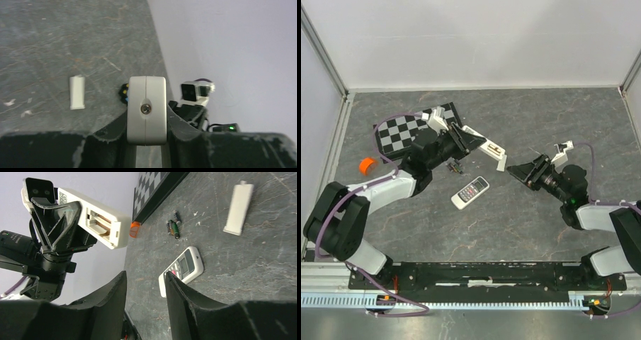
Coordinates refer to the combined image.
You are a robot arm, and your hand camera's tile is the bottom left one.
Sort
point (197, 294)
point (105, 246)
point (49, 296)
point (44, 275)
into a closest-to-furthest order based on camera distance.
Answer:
point (197, 294), point (44, 275), point (49, 296), point (105, 246)

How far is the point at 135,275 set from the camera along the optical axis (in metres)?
0.581

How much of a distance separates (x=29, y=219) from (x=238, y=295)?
82.1 centimetres

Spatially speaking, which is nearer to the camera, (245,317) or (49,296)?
(245,317)

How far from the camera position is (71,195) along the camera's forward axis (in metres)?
0.194

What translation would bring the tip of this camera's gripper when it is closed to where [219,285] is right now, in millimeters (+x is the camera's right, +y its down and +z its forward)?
(105, 24, 69)

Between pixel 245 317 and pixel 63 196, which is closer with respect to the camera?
pixel 245 317

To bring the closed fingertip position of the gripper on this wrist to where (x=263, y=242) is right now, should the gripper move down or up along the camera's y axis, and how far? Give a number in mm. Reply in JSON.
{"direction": "up", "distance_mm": 33}

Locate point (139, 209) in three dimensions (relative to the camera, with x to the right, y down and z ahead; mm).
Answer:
(-29, -158, 513)

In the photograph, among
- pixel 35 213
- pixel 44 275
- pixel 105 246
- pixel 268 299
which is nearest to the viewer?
pixel 268 299

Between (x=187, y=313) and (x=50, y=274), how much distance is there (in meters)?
0.328

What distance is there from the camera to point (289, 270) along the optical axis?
0.480ft

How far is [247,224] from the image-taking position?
191mm

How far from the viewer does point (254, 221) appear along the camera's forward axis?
0.601ft

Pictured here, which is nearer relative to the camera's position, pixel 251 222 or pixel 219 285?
pixel 251 222

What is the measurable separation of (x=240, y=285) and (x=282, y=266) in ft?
0.163

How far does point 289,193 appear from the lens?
0.155 meters

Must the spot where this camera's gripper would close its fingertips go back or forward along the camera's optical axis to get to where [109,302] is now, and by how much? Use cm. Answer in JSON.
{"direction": "back", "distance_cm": 7.1}

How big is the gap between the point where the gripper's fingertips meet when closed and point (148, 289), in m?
0.308

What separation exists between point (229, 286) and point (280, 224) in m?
0.092

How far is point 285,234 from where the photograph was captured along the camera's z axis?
0.153m

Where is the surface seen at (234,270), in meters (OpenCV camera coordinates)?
(0.115, 0.018, 0.200)

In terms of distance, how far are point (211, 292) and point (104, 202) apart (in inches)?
27.75

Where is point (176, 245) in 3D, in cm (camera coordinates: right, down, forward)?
(6.5, -2.4, 33.9)

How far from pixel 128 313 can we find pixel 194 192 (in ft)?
1.589

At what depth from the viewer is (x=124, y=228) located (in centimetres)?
15.1

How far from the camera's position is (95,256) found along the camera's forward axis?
2.558 feet
